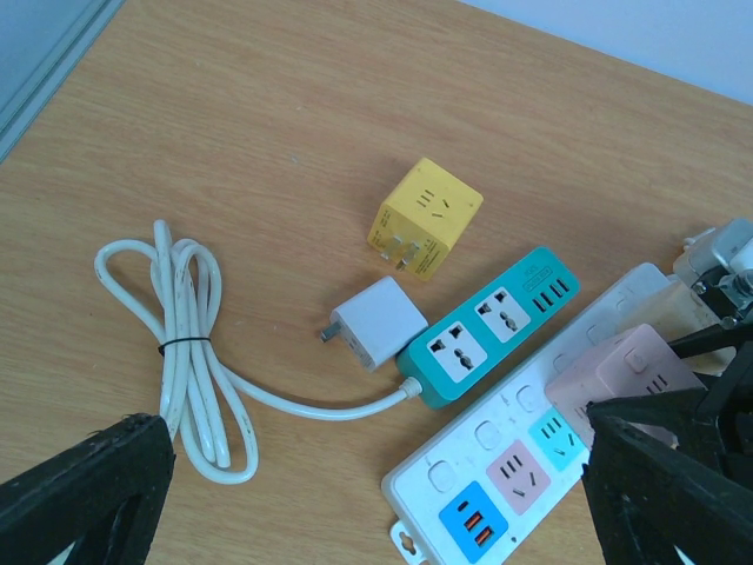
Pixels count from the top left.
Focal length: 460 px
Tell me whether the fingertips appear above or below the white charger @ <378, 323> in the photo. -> In the photo, the fingertips are below the white charger @ <378, 323>.
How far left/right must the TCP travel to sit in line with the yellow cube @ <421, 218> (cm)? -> To be in line with the yellow cube @ <421, 218>, the fingertips should slide 3.0 cm right.
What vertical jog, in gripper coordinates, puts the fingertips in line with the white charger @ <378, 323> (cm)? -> For the arm to point straight at the white charger @ <378, 323>, its up/down shift in gripper coordinates is 9.5 cm down.
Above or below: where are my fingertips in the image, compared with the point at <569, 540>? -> The fingertips appear above the point at <569, 540> in the image.
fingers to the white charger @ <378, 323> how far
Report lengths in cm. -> The distance from the fingertips to the white charger @ <378, 323> is 22.4 cm.
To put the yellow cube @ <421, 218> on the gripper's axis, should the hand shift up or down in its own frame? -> For pointing at the yellow cube @ <421, 218>, the required vertical shift in the end effector's frame is down.
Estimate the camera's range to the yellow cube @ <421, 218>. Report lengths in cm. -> The camera sees the yellow cube @ <421, 218> at a depth of 32.7 cm.
